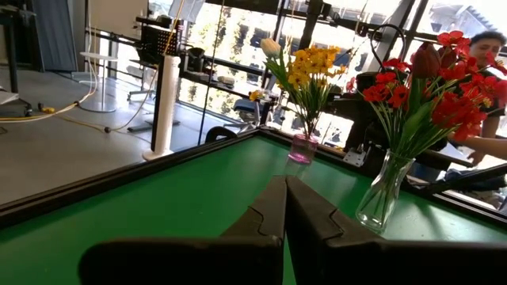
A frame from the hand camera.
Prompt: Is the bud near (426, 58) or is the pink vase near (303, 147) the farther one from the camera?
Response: The pink vase

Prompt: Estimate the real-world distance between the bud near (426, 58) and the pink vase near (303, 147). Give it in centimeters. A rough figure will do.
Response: 39 cm

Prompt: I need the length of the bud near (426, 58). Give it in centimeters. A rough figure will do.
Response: 4 cm

